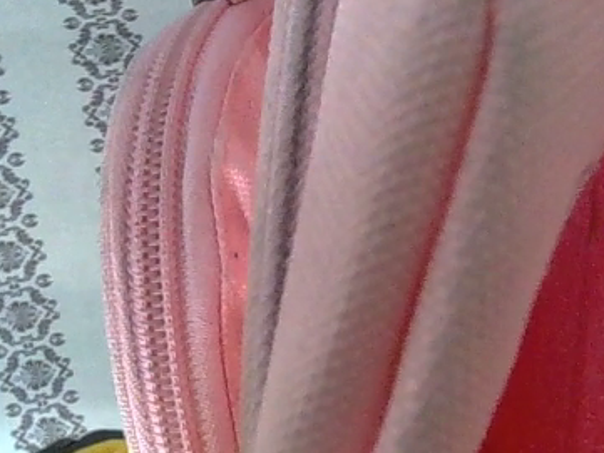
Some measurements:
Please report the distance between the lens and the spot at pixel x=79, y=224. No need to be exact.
655 mm

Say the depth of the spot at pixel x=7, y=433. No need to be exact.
631 mm

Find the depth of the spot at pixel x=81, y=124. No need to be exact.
656 mm

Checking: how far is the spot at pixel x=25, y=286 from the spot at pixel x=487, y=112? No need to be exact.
658 mm

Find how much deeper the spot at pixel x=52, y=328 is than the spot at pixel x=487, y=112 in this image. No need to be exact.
591 mm

